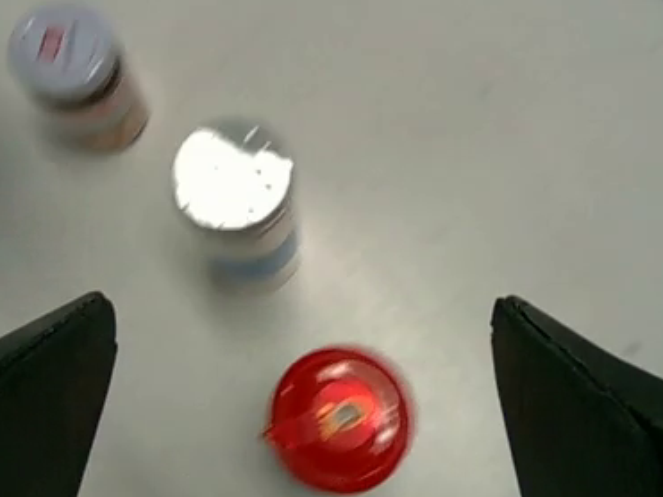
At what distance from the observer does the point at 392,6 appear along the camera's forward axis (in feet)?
1.779

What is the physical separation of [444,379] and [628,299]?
14.1cm

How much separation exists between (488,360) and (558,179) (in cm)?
14.3

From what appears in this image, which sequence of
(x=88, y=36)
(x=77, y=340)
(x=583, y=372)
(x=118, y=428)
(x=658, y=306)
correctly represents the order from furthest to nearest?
1. (x=658, y=306)
2. (x=118, y=428)
3. (x=88, y=36)
4. (x=77, y=340)
5. (x=583, y=372)

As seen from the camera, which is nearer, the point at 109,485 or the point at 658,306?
the point at 109,485

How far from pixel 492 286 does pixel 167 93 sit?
0.274 meters

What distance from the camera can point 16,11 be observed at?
0.534 metres

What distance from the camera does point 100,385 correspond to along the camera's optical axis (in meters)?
0.142

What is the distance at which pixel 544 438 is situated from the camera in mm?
115

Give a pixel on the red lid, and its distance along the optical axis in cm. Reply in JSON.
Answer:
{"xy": [336, 417], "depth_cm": 32.3}

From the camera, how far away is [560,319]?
1.566ft

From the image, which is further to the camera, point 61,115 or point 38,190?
point 38,190

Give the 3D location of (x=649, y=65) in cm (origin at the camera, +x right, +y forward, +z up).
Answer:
(24.5, 53.3, 14.1)

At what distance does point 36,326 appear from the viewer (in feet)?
0.395

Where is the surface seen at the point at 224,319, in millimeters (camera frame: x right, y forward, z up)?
(-72, 472, -47)

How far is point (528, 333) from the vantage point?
4.88 inches

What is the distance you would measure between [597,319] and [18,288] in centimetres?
39.5

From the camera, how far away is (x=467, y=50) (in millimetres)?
533
